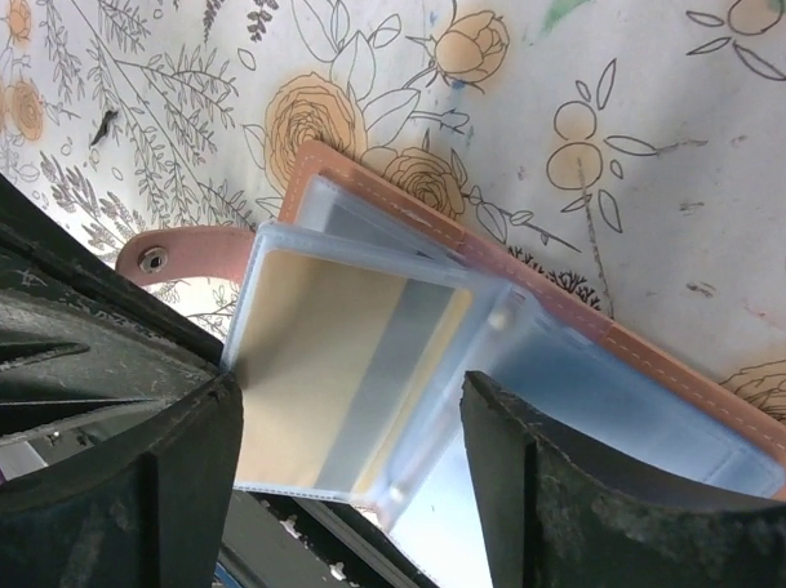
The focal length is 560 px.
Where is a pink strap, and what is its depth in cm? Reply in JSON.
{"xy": [172, 254], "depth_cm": 17.4}
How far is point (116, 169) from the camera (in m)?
0.234
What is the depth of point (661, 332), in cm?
12.9
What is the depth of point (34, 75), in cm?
25.1
